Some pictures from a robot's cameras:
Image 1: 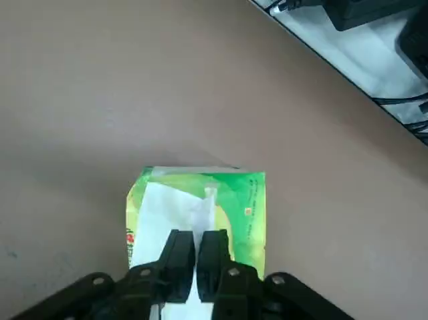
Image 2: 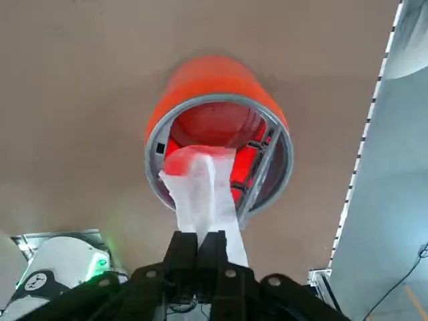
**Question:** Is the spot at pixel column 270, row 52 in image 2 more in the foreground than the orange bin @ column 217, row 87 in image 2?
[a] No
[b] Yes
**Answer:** a

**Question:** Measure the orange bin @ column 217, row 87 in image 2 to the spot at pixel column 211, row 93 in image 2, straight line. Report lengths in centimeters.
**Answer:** 1.2 centimeters

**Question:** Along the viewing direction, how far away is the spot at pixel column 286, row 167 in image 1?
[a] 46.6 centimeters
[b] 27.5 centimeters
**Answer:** b

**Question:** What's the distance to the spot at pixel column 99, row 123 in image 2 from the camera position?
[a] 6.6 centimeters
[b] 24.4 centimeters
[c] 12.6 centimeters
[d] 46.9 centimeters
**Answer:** d

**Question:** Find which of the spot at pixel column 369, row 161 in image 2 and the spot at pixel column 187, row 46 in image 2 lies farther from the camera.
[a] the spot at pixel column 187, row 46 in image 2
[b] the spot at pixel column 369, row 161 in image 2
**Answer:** b

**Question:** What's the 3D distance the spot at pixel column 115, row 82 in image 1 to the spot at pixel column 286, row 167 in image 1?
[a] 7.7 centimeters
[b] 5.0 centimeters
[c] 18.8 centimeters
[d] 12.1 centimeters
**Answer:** c

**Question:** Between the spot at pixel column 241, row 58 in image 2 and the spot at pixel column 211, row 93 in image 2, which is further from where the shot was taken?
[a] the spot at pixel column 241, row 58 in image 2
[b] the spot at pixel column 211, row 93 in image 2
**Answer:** a

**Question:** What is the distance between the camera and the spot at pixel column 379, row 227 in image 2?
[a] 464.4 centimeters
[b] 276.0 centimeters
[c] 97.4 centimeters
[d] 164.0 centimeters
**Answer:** d

